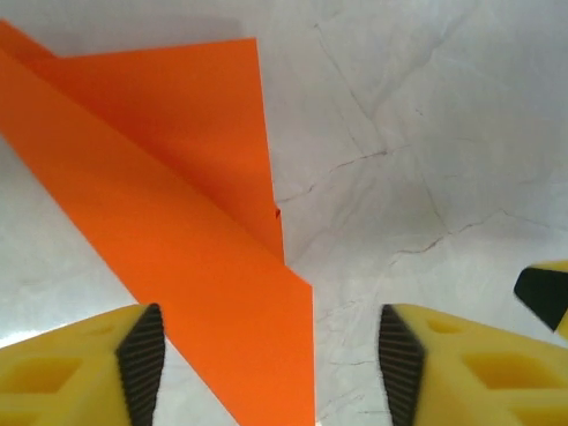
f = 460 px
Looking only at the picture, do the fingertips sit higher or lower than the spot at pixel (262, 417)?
In the picture, the fingertips appear higher than the spot at pixel (262, 417).
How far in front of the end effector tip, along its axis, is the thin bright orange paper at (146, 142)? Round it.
About 6cm along the axis.
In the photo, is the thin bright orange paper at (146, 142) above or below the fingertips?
In the photo, the thin bright orange paper at (146, 142) is above the fingertips.
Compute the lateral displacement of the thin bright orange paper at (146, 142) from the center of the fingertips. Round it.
About 4cm to the left.
